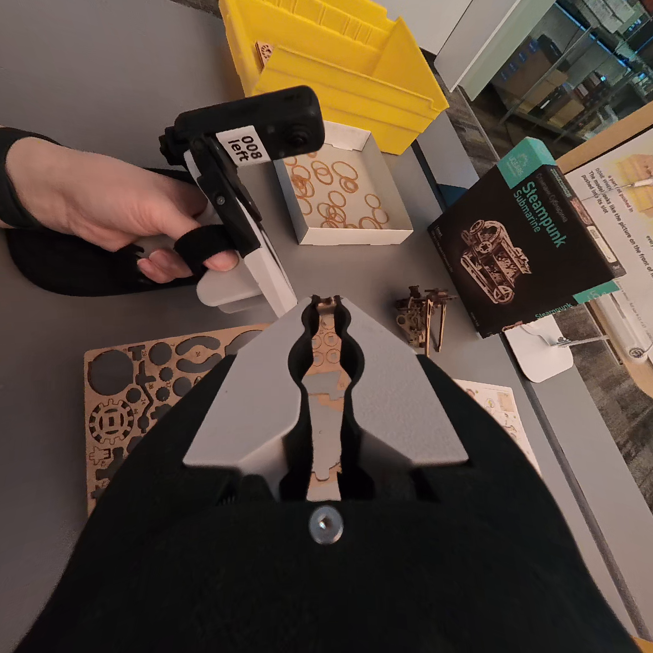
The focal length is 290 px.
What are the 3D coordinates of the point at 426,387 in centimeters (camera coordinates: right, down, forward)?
(2.9, 1.8, 8.3)

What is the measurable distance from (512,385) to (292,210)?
1.318 feet

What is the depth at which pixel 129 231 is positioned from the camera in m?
0.197

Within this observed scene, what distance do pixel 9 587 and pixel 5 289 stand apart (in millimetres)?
196

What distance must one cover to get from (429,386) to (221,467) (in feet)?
0.190

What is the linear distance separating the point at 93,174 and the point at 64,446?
0.184 meters

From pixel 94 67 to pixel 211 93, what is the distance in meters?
0.123

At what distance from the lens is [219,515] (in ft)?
0.170

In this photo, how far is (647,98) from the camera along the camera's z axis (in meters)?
3.224

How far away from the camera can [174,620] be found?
41mm

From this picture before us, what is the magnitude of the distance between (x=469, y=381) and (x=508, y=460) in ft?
1.202

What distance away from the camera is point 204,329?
0.271 metres

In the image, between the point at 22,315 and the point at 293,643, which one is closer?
the point at 293,643

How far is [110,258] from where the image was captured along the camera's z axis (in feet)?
0.805

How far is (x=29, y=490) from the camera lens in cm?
19.0

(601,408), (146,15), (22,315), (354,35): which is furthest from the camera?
(601,408)

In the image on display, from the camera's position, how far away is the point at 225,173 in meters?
0.197

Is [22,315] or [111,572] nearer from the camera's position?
[111,572]

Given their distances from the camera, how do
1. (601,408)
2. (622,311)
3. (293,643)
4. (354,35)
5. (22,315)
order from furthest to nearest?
(601,408), (354,35), (622,311), (22,315), (293,643)

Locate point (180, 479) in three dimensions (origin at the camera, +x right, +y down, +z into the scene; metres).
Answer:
(-0.031, 0.033, 0.062)

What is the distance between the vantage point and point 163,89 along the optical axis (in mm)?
351

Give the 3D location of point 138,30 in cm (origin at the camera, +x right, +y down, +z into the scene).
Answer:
(-24.0, -37.7, 36.8)
